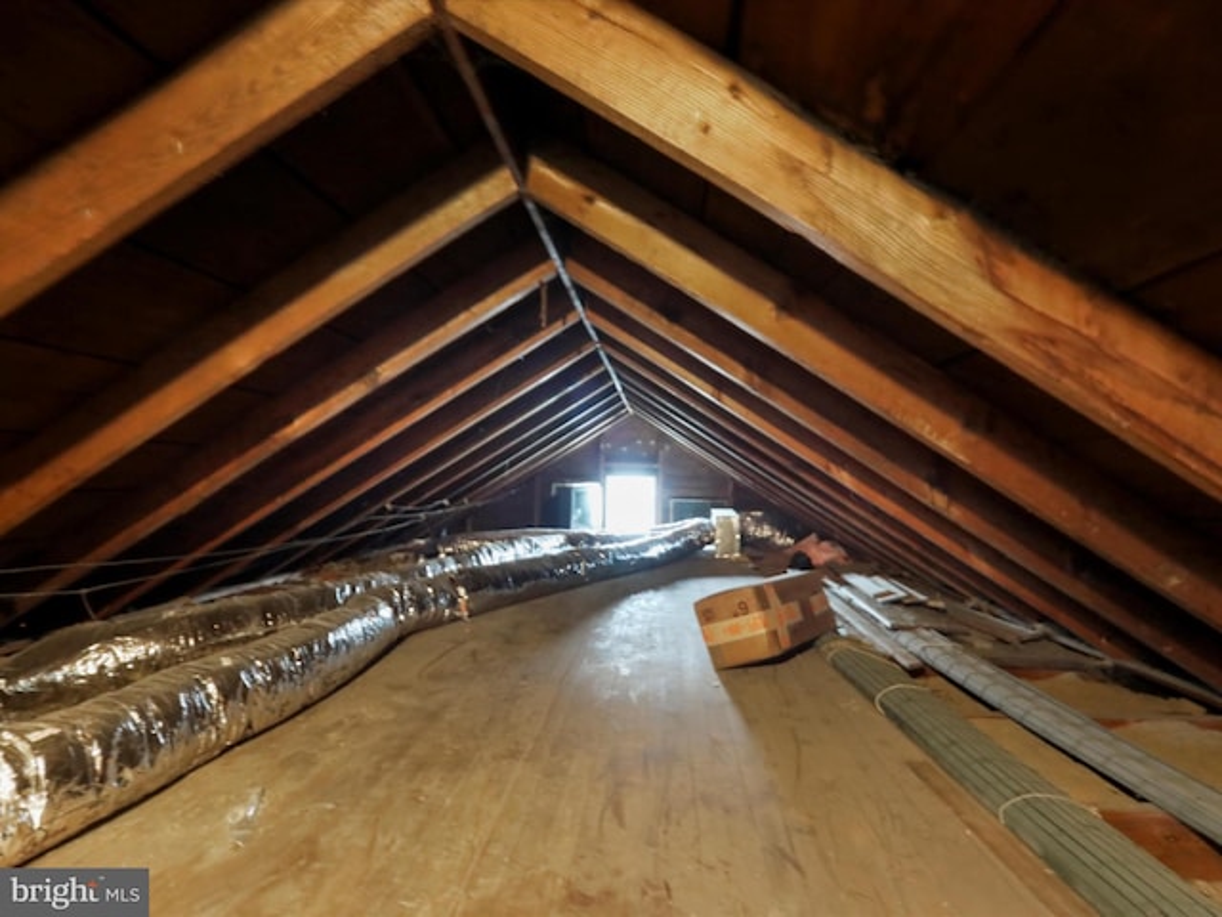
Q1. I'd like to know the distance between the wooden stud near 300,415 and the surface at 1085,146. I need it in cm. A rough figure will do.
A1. 350 centimeters.

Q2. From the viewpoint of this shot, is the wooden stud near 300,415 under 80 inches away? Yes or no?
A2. No.

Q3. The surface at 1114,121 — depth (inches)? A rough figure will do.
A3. 67 inches.

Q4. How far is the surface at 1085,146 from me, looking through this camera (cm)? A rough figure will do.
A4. 176 centimeters.

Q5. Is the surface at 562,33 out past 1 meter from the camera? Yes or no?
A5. Yes.

